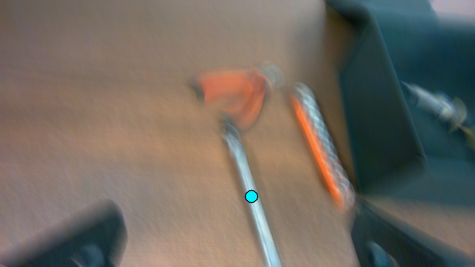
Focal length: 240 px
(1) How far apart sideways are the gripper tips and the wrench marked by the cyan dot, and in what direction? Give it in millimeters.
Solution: right by 12
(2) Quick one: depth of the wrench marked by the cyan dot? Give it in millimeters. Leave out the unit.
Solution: 211
